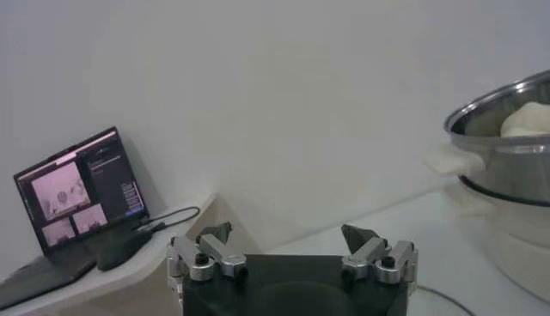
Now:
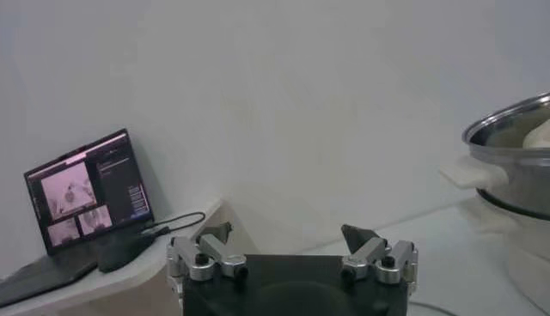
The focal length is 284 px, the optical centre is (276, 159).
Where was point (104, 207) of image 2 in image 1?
[98, 205]
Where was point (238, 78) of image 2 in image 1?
[225, 72]
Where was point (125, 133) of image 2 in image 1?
[115, 131]
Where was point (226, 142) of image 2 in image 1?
[217, 136]
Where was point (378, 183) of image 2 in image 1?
[367, 170]
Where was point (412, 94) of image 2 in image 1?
[397, 83]
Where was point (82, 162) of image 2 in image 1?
[73, 162]
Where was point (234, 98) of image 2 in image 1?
[222, 92]
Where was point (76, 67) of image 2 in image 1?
[59, 65]
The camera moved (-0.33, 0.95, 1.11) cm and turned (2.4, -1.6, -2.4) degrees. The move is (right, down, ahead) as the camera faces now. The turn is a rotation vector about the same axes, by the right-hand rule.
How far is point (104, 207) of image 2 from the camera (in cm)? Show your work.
Same point in image 1: (98, 205)
Lens distortion: small
Without the rotation = (98, 205) rotated by (-2.4, 1.6, 2.4) degrees = (106, 209)
Disparity in x = 106 - 104 = 2 px, too small to triangulate
Estimated depth ≈ 75.0 cm
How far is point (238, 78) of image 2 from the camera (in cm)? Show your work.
Same point in image 1: (225, 72)
Lens distortion: small
Without the rotation = (225, 72) rotated by (-2.4, 1.6, 2.4) degrees = (237, 83)
Disparity in y = 83 - 78 = 5 px, too small to triangulate
Estimated depth ≈ 67.9 cm
